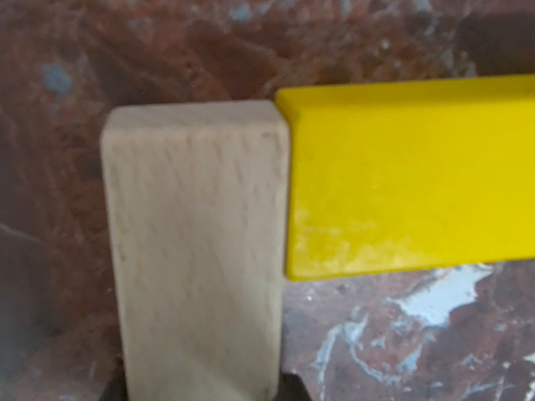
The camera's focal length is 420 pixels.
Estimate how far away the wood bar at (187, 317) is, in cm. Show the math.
True span ≈ 2.9 cm
Edges: (119, 322), (281, 311)
Span in the image = sqrt((281 - 119)^2 + (322 - 311)^2) = 162 px
Depth = focal length * true span / span in the image = 420 * 2.9 / 162 = 7.5 cm
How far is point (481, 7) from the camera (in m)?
0.075
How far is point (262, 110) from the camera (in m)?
0.067
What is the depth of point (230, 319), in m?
0.075
